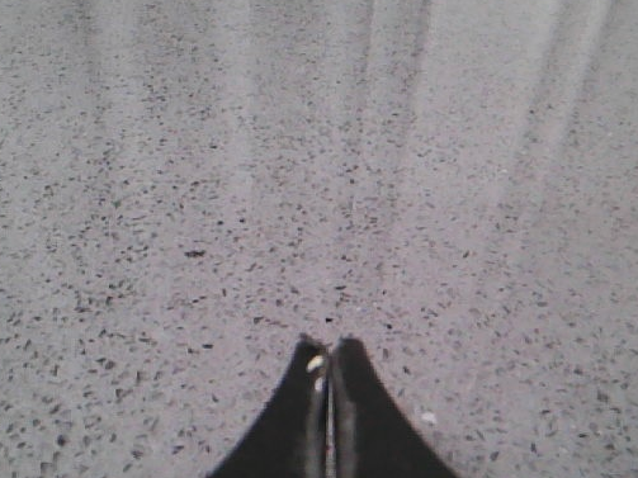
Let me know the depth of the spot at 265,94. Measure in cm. ~28.9 cm.
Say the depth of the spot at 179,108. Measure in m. ~0.273 m.
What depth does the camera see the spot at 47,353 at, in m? ~0.167 m.
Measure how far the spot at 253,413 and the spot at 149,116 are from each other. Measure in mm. ~156 mm.
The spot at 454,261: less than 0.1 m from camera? No.
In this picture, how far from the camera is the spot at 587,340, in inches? ~7.2 in.
